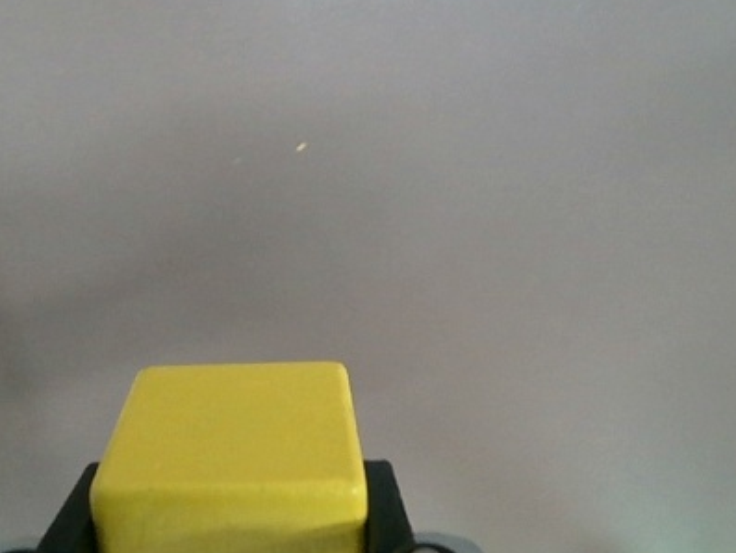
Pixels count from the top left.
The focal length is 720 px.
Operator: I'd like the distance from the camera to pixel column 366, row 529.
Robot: Roughly 13.5 cm.
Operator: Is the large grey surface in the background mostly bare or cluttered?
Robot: The grey surface is mostly bare.
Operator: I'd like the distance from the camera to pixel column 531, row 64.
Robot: Roughly 48.8 cm.
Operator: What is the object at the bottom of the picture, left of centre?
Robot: A yellow block
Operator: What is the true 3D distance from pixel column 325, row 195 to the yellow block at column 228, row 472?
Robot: Roughly 38.8 cm.
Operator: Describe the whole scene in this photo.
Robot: A glossy yellow block with rounded edges sits at the bottom of the view, with dark gripper parts on both sides of it. Behind it is a plain, greyish surface that is mostly empty apart from a tiny pale speck. The lighting is soft, with faint shadows and a slightly brighter patch toward the lower right.
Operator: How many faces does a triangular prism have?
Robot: A triangular prism has five faces.
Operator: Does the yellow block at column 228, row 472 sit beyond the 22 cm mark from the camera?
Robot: No.
